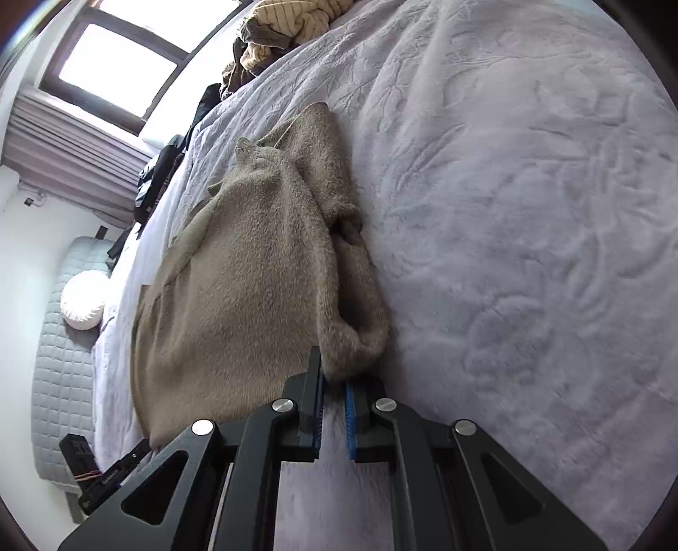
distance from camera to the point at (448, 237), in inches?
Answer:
3.8 in
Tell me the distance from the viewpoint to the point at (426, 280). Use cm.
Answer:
9.8 cm
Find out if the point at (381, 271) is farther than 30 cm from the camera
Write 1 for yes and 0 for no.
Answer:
0
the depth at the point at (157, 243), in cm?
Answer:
49.9 cm
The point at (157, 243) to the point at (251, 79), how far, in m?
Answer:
0.506 m
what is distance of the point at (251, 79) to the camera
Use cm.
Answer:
52.2 cm
